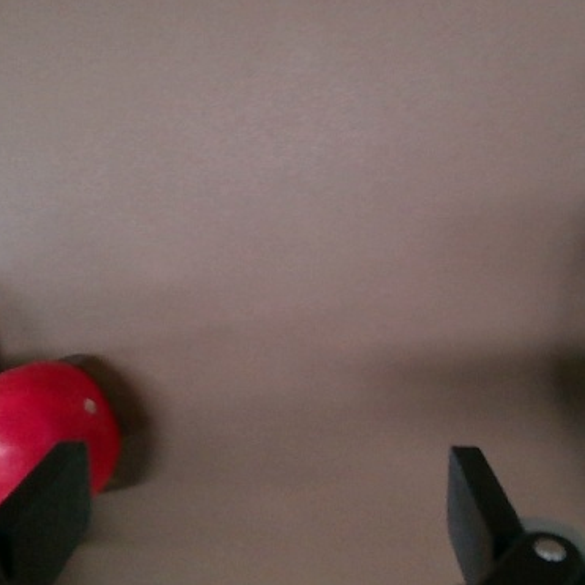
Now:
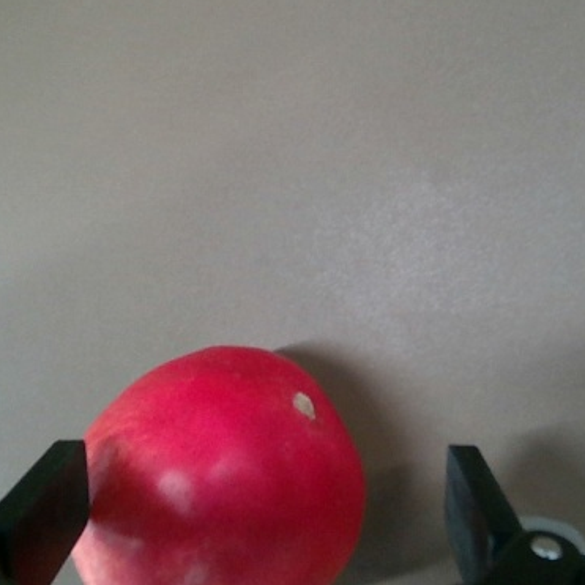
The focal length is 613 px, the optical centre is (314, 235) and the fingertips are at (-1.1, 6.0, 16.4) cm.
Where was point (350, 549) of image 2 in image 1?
[108, 475]
